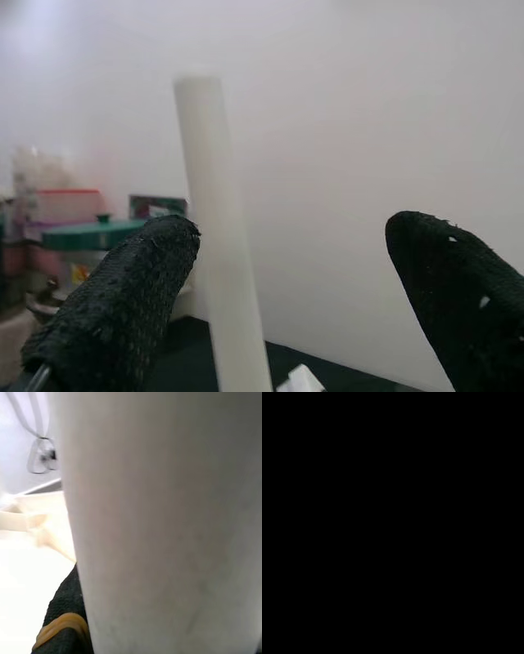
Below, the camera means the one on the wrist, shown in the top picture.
The range from the camera to the spot at x=135, y=333 is 62 millimeters.
The range from the camera to the spot at x=425, y=258 is 82 millimeters.
The range from the camera to the spot at x=161, y=270 is 75 millimeters.
The range from the camera to the spot at x=45, y=306 is 870 millimeters.
